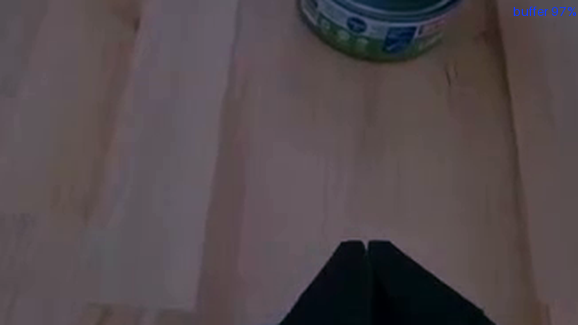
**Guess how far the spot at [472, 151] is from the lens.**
0.266m

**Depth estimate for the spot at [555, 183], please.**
0.261m

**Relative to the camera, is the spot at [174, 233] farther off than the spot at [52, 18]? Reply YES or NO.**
NO

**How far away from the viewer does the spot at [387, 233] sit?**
0.245m

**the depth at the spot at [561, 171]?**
0.265m

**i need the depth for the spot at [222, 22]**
0.290m

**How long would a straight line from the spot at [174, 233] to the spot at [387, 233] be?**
0.089m

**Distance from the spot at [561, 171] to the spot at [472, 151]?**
0.043m

